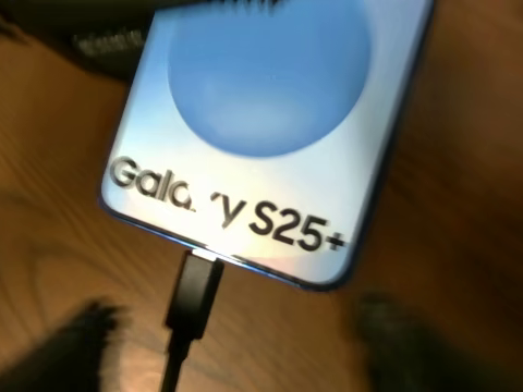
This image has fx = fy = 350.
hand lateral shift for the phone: 0.008 metres right
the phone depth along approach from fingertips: 0.014 metres
